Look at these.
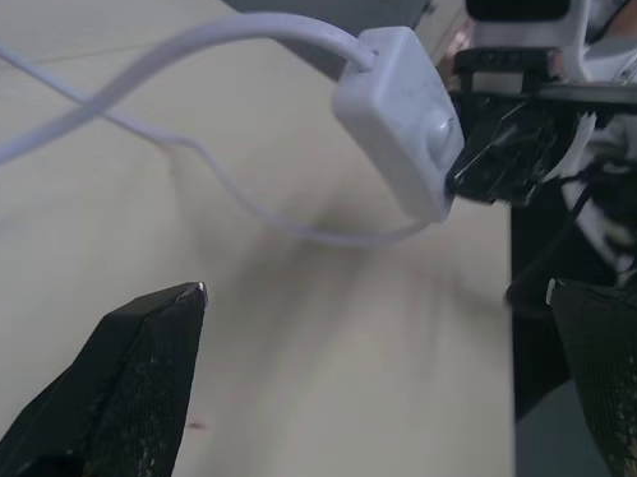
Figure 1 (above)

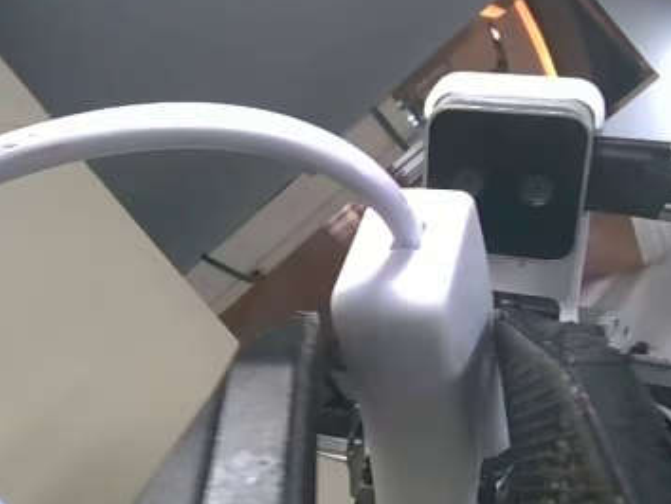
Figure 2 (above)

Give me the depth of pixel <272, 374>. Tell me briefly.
7.4 cm.
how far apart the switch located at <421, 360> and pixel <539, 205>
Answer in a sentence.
That's roughly 11.0 cm.
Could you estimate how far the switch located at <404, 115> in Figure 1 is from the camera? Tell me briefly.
Close to 11.9 cm.
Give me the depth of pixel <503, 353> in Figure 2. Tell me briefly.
8.9 cm, roughly.
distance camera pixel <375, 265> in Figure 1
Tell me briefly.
Depth: 35.6 cm.
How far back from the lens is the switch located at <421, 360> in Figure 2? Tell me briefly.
Depth: 9.0 cm.
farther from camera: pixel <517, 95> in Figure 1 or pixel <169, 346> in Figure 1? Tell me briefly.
Farther: pixel <517, 95> in Figure 1
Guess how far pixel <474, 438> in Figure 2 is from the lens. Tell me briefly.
About 10.0 cm.
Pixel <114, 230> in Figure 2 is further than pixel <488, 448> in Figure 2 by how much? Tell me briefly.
Around 51.7 cm, I think.
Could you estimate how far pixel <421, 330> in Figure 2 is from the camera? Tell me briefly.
Maybe 8.7 cm.
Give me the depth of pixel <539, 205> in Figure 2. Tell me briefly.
About 18.9 cm from the camera.
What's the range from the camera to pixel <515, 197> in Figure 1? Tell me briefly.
Depth: 18.1 cm.
